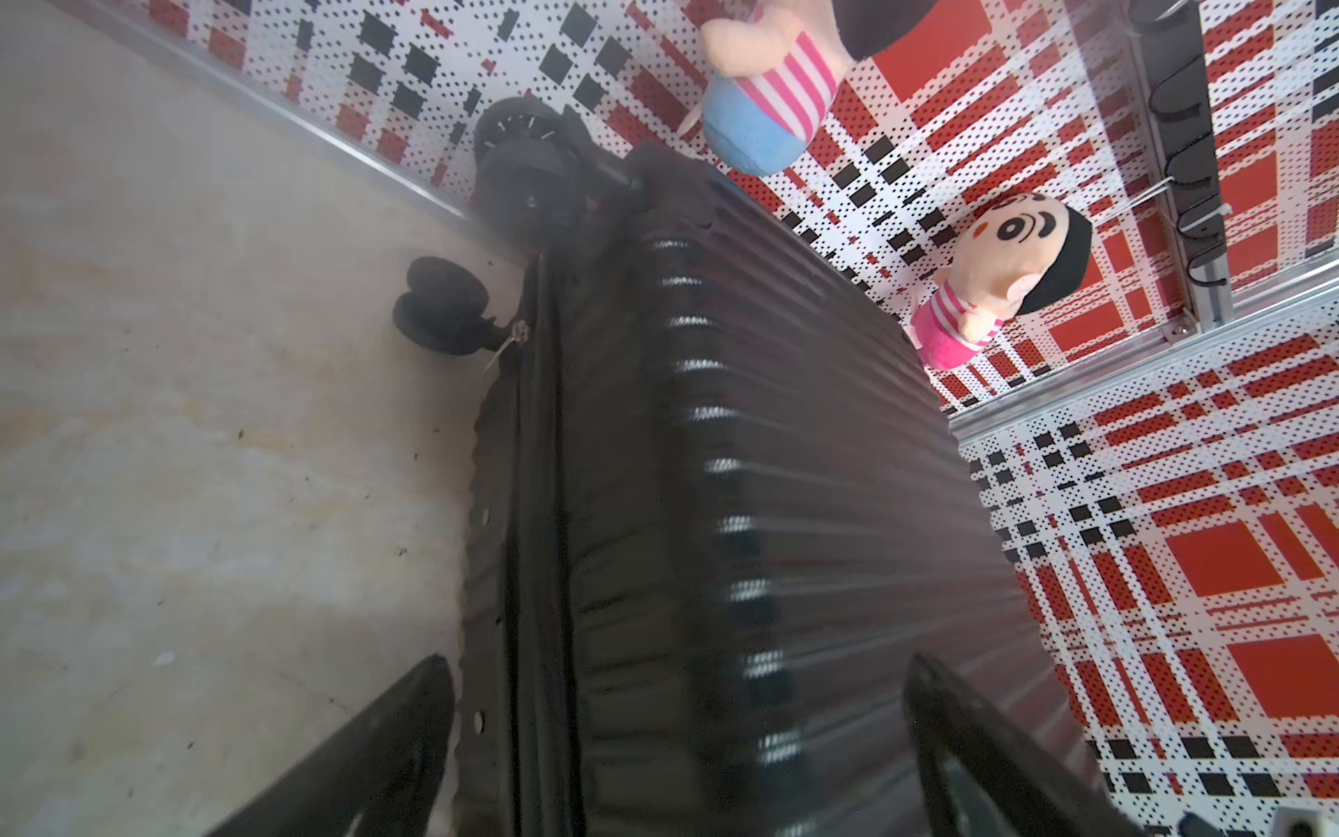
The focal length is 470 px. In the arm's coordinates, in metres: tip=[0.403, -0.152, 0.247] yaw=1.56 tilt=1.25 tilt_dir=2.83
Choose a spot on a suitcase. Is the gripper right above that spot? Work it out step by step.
Suitcase: at (732, 538)
Where the gripper would land: (370, 752)
Offset right in the picture ≈ 0.040 m
Offset up in the picture ≈ 0.046 m
Picture right, in the arm's axes = (cos(yaw), sin(yaw)) = (cos(1.56), sin(1.56)) = (0.011, 1.000)
Picture up, in the arm's axes = (-sin(yaw), cos(yaw)) = (-1.000, 0.011)
Move = offset right × picture right + offset up × picture up = 0.040 × (0.011, 1.000) + 0.046 × (-1.000, 0.011) = (-0.046, 0.041) m
Goal = tip + move = (0.403, -0.152) + (-0.046, 0.041) = (0.357, -0.111) m
Length of the move = √((-0.046)² + 0.041²) = 0.062 m
Lined up (within 0.02 m)? 0.062 ≥ 0.02, so no
